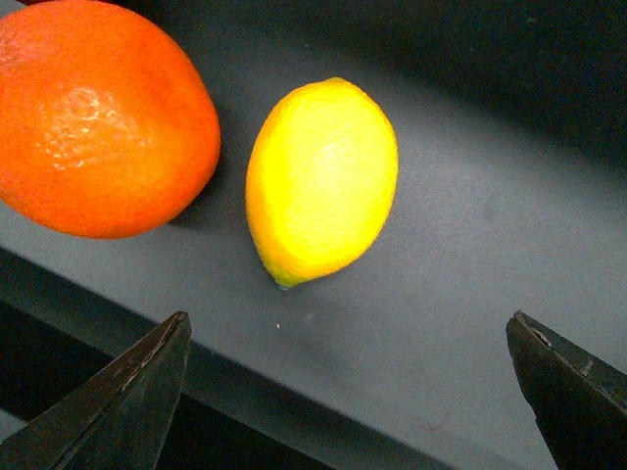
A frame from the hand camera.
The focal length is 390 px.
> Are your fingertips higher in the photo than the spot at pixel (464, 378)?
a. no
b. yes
b
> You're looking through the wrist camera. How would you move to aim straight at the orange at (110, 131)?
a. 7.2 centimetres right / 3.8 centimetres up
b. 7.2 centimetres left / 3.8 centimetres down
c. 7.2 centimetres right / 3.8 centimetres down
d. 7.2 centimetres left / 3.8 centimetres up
d
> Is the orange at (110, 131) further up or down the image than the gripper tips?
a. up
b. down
a
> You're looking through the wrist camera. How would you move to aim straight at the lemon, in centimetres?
0.5 centimetres left / 1.9 centimetres up
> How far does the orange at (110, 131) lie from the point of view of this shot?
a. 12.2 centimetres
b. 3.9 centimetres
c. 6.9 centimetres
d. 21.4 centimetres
a
